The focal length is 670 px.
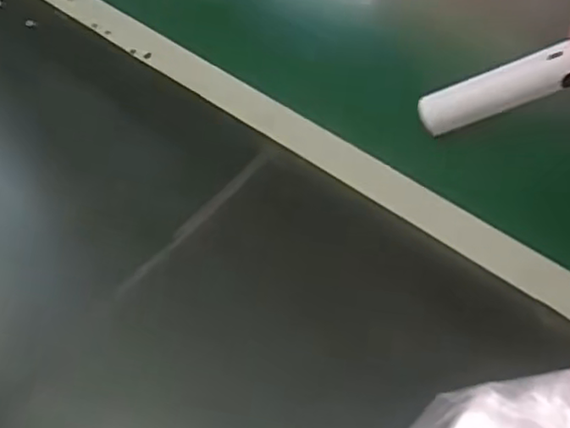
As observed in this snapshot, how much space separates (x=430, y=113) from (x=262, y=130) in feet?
0.377

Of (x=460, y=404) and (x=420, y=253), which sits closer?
(x=460, y=404)

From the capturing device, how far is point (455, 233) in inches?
17.08

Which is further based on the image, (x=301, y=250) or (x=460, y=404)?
(x=301, y=250)

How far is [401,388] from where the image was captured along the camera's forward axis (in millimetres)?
415

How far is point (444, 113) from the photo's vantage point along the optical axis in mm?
471

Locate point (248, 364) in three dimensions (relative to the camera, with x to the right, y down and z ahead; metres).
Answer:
(-0.024, 0.098, 0.423)

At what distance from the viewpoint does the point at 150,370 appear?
1.346 feet

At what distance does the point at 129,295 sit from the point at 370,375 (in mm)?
164

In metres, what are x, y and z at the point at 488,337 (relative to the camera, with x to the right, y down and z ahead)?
(0.123, 0.077, 0.413)

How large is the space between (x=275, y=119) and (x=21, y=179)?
202mm

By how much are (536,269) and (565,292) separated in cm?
2.0

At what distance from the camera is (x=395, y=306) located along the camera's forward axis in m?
0.433

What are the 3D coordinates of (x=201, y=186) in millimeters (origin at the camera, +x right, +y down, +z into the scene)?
(-60, -18, 476)

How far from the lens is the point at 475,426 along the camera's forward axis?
32.9cm

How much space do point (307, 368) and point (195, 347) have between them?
74mm

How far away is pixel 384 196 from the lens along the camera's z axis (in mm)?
452

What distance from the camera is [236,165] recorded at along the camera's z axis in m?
0.479

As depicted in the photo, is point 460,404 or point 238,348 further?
point 238,348

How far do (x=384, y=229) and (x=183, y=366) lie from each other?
158mm

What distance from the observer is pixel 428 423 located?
33.4cm
